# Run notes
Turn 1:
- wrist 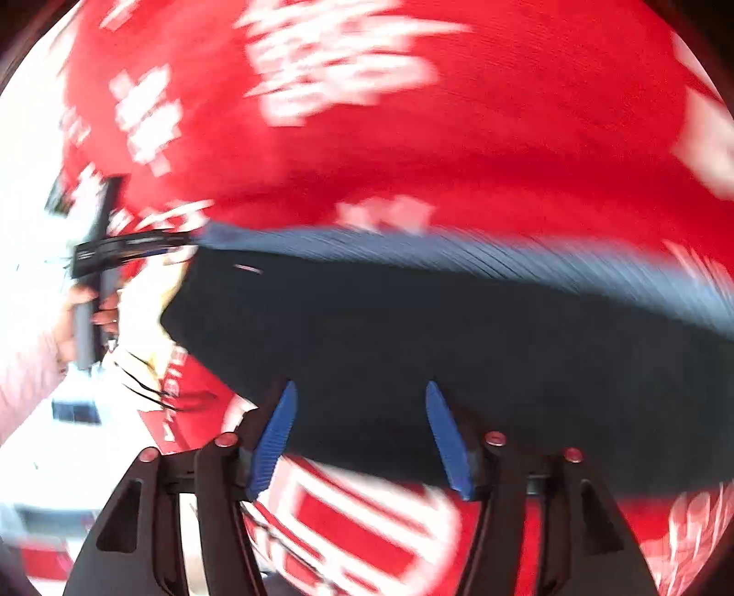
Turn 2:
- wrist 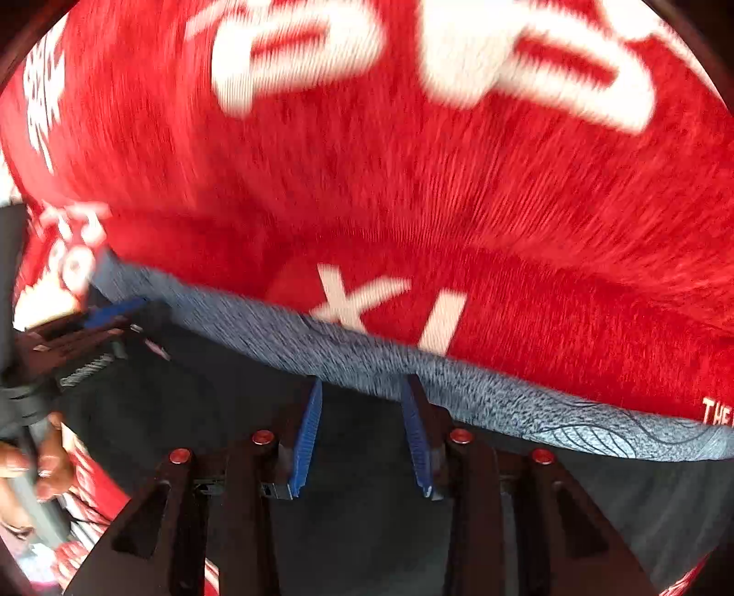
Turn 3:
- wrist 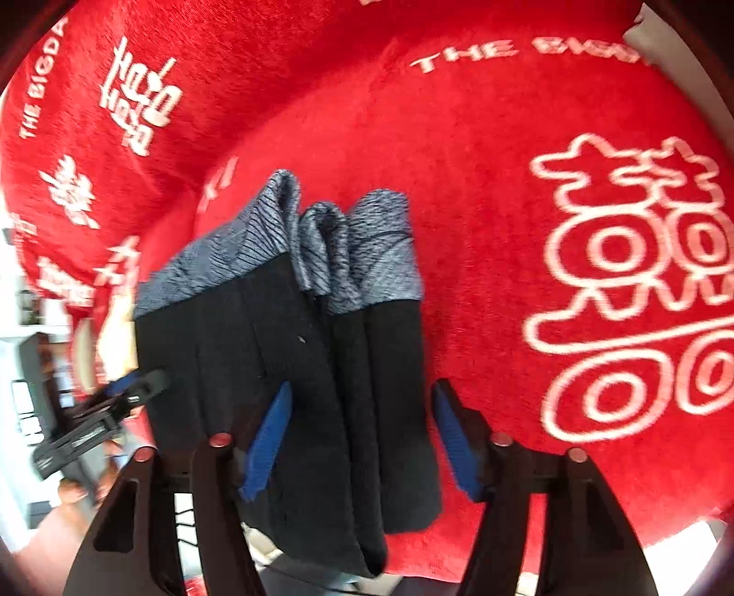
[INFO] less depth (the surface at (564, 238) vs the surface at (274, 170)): the surface at (564, 238)
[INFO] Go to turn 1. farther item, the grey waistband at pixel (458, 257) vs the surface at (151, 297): the surface at (151, 297)
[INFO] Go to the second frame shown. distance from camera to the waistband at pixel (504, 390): 144 millimeters
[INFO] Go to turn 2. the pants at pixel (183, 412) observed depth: 179 millimeters
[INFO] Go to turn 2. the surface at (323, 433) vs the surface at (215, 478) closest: the surface at (215, 478)
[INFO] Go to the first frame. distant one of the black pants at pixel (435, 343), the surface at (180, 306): the surface at (180, 306)
